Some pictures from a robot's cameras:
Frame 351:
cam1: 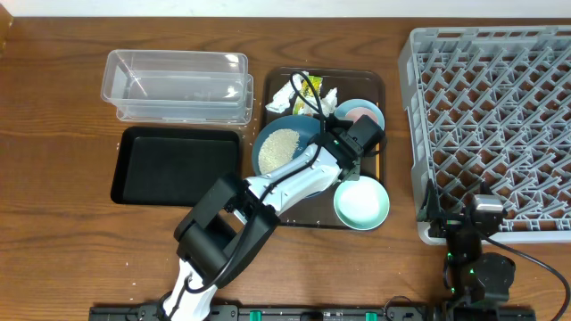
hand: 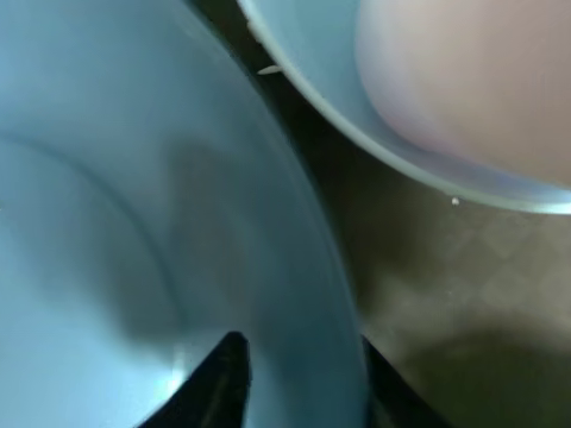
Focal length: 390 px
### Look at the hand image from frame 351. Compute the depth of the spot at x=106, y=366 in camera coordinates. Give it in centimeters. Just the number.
11.4

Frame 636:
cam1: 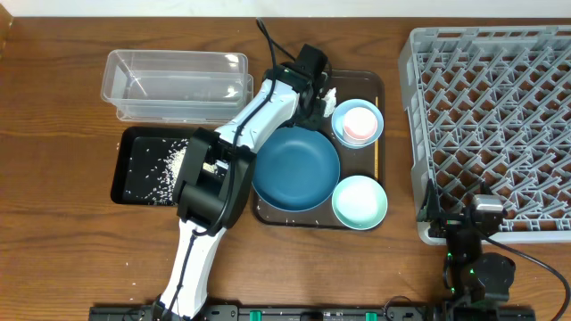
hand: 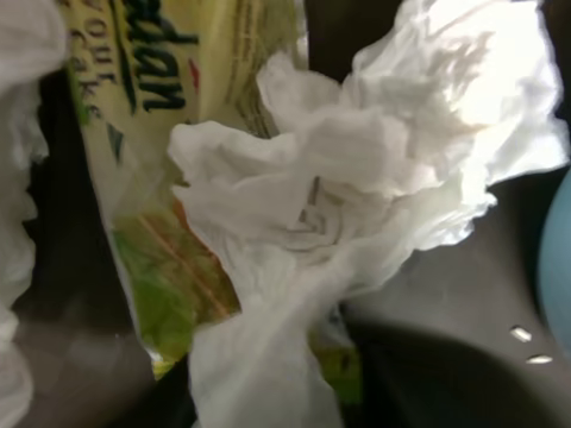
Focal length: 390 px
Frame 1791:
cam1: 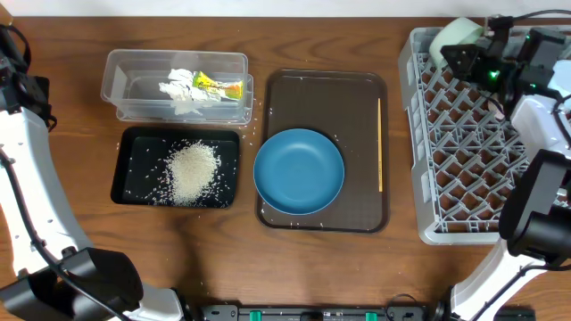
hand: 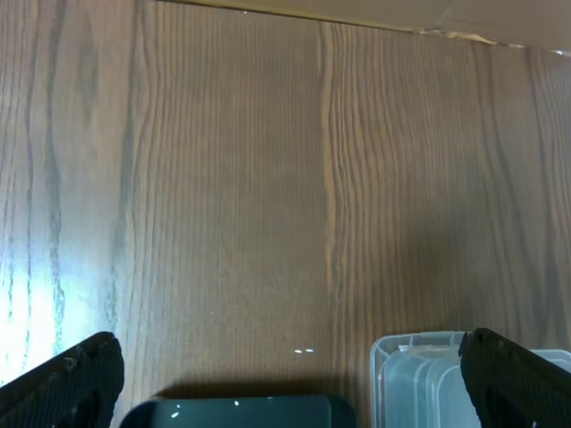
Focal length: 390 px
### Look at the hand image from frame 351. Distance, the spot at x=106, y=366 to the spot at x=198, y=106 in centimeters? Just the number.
8.0

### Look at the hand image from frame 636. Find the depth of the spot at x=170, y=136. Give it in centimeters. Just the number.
7.4

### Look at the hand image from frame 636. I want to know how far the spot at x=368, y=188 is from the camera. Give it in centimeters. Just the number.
7.3

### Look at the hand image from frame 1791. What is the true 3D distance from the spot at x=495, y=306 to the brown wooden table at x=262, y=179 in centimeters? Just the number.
28.3

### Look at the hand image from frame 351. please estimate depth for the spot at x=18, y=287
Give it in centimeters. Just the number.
11.1

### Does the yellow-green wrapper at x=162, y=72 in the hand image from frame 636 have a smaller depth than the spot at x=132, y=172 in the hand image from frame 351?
Yep

